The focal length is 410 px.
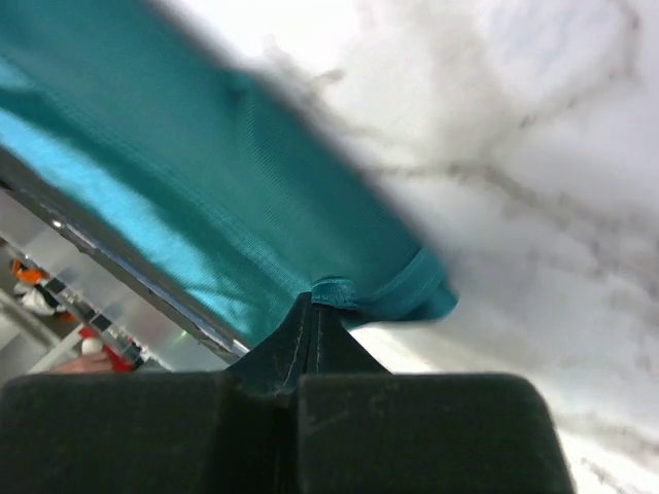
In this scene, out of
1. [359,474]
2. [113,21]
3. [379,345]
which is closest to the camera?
[359,474]

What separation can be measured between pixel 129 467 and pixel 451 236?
8.7 centimetres

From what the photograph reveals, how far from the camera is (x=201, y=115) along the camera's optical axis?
0.379 ft

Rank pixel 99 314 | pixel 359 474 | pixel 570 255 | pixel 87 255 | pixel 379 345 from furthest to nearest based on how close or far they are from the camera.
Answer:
pixel 99 314
pixel 87 255
pixel 379 345
pixel 570 255
pixel 359 474

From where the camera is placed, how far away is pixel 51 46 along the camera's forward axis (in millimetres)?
125

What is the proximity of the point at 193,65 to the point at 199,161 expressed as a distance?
1.23 inches

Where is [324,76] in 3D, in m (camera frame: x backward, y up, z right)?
(-0.089, 0.038, -0.002)

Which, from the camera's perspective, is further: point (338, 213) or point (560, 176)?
point (338, 213)

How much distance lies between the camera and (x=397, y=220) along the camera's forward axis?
0.358ft

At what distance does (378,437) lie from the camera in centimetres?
3.1

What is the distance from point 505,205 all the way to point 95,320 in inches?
32.86

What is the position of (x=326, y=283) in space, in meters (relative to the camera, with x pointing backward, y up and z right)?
(-0.129, -0.011, -0.002)

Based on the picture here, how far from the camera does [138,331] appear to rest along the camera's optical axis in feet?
2.078

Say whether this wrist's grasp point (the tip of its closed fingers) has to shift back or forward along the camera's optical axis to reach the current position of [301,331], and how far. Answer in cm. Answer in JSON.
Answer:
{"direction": "back", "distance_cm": 4.4}

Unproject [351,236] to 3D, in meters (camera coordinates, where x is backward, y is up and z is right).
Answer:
(-0.113, 0.004, 0.005)

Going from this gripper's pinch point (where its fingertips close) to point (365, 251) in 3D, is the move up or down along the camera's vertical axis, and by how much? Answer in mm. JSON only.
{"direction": "up", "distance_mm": 19}

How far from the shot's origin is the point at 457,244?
0.103 meters

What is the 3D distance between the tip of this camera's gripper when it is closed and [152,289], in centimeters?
24.2

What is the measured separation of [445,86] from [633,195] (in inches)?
1.50

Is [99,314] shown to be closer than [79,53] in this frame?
No

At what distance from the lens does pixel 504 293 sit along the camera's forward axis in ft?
0.348

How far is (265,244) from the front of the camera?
143mm

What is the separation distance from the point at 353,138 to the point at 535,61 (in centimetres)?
4.3

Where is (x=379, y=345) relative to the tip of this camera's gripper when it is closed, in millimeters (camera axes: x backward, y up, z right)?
(-23, -21, 26)

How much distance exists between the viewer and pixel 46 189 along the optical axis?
1.065 ft

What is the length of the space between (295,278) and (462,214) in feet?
0.232

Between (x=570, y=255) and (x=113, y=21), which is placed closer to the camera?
(x=570, y=255)
